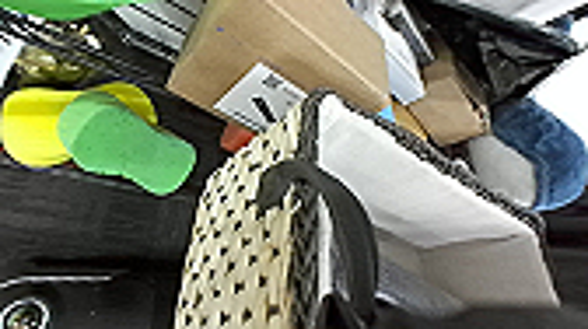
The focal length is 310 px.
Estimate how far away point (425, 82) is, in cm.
49.2
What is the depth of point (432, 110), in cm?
51.3
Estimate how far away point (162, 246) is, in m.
0.813
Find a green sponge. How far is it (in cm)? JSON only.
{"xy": [117, 145], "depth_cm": 49.1}
